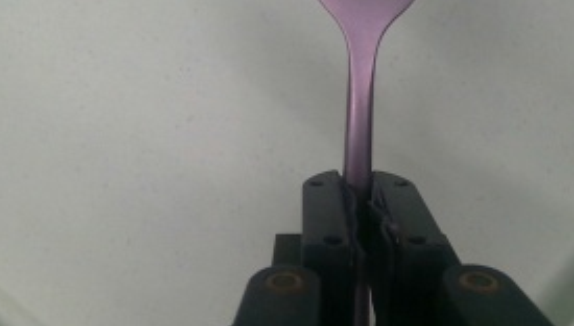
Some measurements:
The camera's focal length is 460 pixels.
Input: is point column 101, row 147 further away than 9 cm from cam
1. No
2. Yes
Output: 2
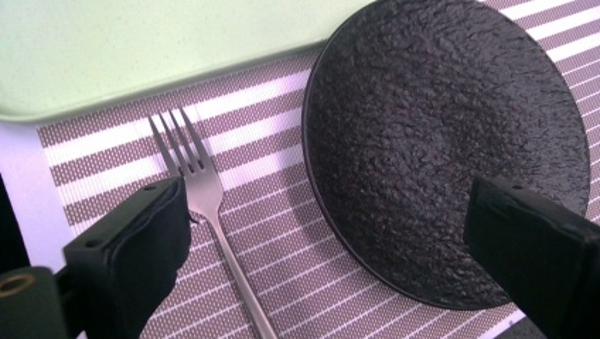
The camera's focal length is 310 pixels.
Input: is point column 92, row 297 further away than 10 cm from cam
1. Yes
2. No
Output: 2
